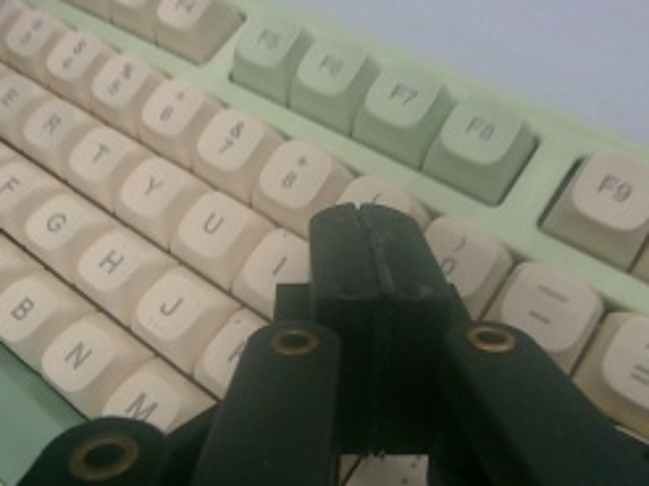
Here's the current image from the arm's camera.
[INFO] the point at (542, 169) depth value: 12 centimetres
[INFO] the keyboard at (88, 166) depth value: 14 centimetres
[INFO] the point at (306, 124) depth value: 14 centimetres
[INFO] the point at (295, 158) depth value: 12 centimetres
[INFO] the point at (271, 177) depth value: 12 centimetres
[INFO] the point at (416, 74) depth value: 13 centimetres
